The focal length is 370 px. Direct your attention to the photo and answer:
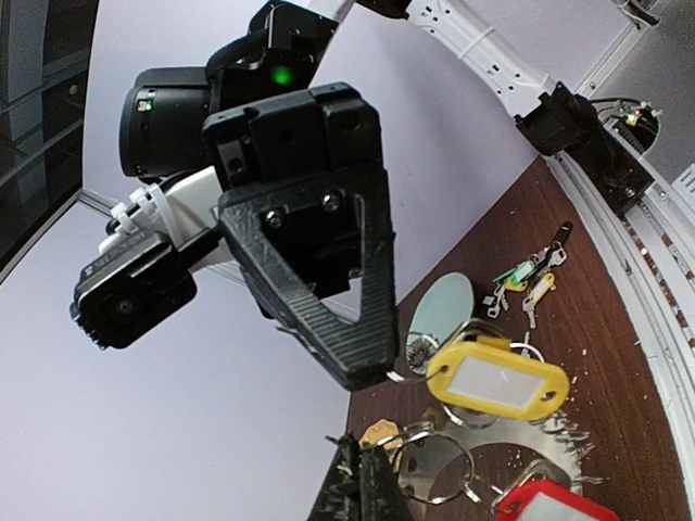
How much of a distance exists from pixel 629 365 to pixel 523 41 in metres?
0.529

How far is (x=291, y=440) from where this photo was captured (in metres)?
0.772

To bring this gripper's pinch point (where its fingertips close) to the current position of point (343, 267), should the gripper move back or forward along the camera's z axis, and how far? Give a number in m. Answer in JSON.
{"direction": "forward", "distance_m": 0.054}

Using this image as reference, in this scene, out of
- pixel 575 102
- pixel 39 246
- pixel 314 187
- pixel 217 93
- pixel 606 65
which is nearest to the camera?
pixel 314 187

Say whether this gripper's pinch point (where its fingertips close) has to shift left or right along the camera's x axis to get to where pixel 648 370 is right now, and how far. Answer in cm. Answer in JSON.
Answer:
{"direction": "right", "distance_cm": 27.7}

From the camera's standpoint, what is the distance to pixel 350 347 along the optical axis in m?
0.099

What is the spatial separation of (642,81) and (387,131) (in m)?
0.456

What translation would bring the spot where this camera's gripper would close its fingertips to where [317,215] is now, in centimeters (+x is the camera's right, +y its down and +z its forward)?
(-1.5, -7.2, 3.5)

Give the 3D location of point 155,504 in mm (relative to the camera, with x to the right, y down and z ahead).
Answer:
(-396, 456, 540)

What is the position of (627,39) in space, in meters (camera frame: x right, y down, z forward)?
(0.459, -0.396, 0.420)

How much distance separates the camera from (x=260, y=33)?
19.8 cm

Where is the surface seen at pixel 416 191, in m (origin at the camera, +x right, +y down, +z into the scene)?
(0.119, -0.163, 0.729)

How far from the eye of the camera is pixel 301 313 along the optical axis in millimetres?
105

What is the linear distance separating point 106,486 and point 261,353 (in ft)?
1.621

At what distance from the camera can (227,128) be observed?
123 mm

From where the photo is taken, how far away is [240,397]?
781mm

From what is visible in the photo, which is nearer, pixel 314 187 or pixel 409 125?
pixel 314 187

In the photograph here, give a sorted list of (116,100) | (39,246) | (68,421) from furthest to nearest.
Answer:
(39,246)
(116,100)
(68,421)

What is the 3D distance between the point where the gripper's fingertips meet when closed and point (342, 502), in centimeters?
3.1

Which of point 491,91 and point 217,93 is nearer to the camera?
point 217,93

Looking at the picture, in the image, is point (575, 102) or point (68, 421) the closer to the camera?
point (575, 102)

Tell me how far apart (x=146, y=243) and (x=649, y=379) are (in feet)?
1.314

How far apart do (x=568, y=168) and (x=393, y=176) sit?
33.9 centimetres

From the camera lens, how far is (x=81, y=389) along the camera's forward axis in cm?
59.7

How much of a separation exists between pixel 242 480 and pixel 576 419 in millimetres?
649

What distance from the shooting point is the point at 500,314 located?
524 mm

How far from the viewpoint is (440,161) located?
671 millimetres
